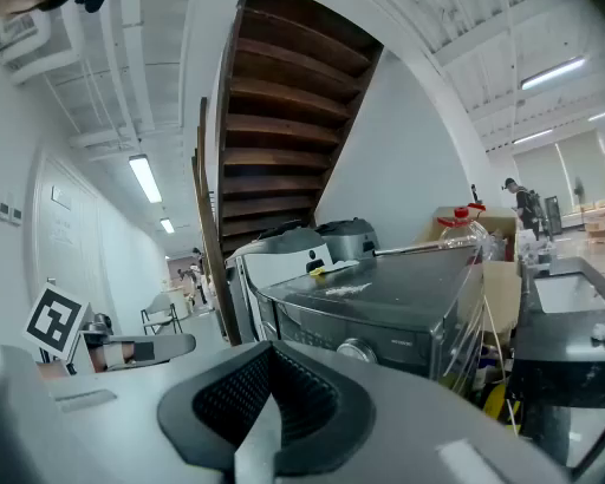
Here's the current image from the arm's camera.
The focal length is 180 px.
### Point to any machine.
397,301

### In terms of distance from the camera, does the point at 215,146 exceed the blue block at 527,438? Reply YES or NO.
can't see any blue block

